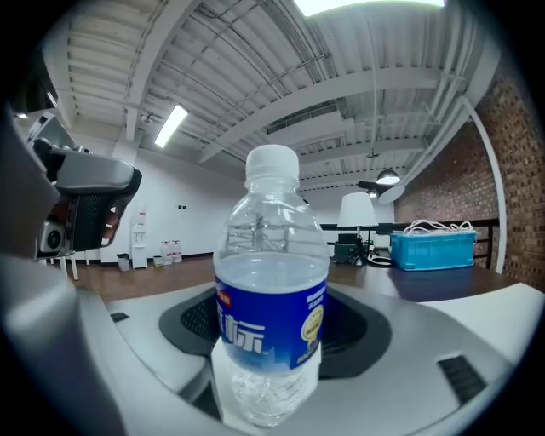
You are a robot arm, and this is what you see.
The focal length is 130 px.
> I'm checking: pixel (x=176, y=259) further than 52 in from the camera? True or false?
True.
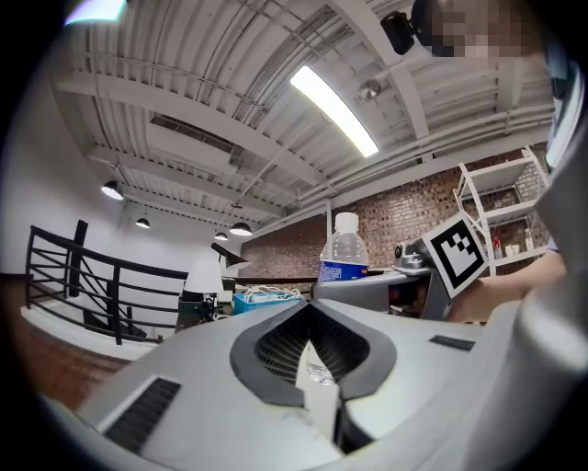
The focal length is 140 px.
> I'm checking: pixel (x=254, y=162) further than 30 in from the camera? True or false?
True.
